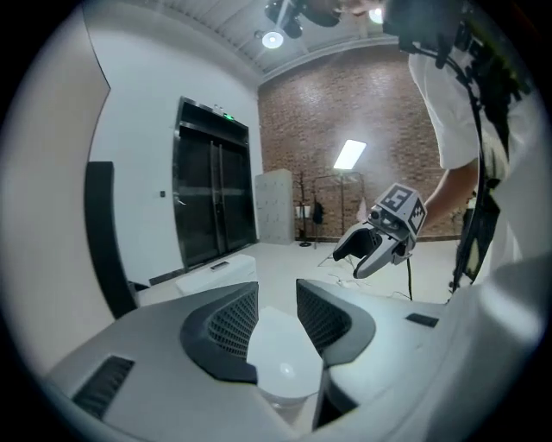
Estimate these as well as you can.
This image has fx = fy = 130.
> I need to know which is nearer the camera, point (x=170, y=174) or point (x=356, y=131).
Point (x=170, y=174)
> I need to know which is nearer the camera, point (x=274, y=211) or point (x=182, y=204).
Point (x=182, y=204)
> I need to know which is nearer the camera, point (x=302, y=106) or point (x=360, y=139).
Point (x=360, y=139)
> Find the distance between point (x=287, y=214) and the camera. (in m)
Around 3.08 meters
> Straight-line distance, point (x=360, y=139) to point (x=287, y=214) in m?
Around 2.40 meters
